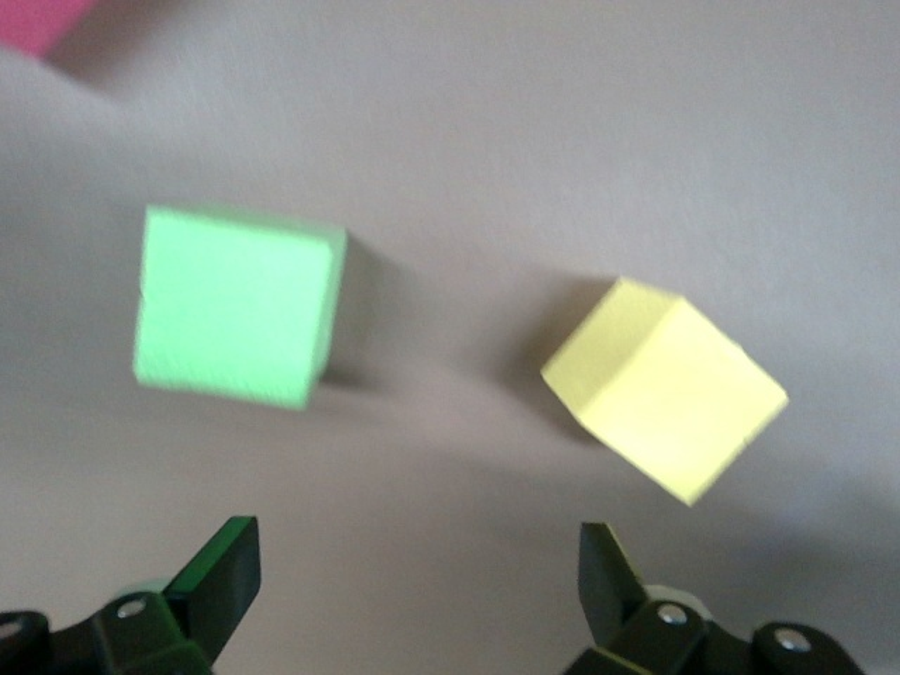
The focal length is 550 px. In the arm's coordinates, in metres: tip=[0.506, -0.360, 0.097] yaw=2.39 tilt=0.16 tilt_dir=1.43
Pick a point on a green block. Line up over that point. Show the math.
Green block: pixel (239, 288)
Where the gripper would land: (413, 425)
Offset right in the picture: about -0.058 m
Offset up in the picture: about 0.075 m
Picture right, in the arm's axes = (cos(yaw), sin(yaw)) = (cos(2.39), sin(2.39)) = (-0.731, 0.683)
Picture up, in the arm's axes = (-sin(yaw), cos(yaw)) = (-0.683, -0.731)
Move = offset right * picture right + offset up * picture up = -0.058 * (-0.731, 0.683) + 0.075 * (-0.683, -0.731) = (-0.009, -0.094) m
Target = tip + move = (0.506, -0.360) + (-0.009, -0.094) = (0.497, -0.454) m
Length of the move = sqrt((-0.009)^2 + (-0.094)^2) = 0.094 m
Lined up already (within 0.02 m)? 0.094 >= 0.02, so no
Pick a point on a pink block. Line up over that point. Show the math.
Pink block: pixel (33, 24)
Where the gripper would land: (413, 425)
Offset right in the picture: about -0.135 m
Offset up in the picture: about 0.169 m
Picture right, in the arm's axes = (cos(yaw), sin(yaw)) = (cos(2.39), sin(2.39)) = (-0.731, 0.683)
Picture up, in the arm's axes = (-sin(yaw), cos(yaw)) = (-0.683, -0.731)
Move = offset right * picture right + offset up * picture up = -0.135 * (-0.731, 0.683) + 0.169 * (-0.683, -0.731) = (-0.017, -0.216) m
Target = tip + move = (0.506, -0.360) + (-0.017, -0.216) = (0.489, -0.576) m
Length of the move = sqrt((-0.017)^2 + (-0.216)^2) = 0.217 m
Lined up already (within 0.02 m)? 0.217 >= 0.02, so no
